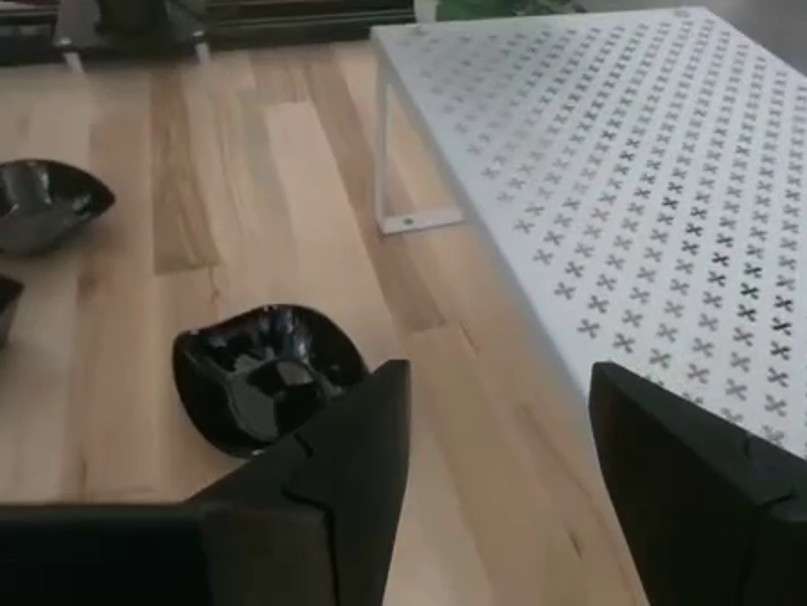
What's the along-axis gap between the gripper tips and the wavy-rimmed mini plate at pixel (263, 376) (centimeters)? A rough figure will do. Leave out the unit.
17

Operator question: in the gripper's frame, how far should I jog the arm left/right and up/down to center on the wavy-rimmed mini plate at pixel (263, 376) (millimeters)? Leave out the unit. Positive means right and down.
[-104, 93]

